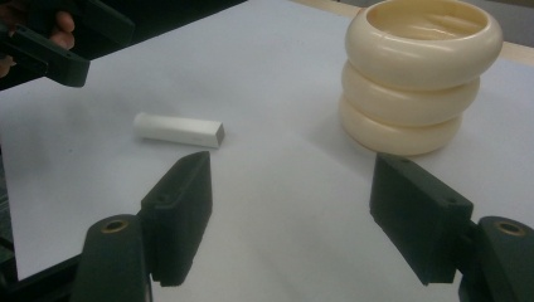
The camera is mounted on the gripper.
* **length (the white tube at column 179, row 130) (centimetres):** 9.2
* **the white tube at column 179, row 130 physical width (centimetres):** 2.5
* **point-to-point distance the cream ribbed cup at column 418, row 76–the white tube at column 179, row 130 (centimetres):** 20.6
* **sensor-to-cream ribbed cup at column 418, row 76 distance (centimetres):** 17.9
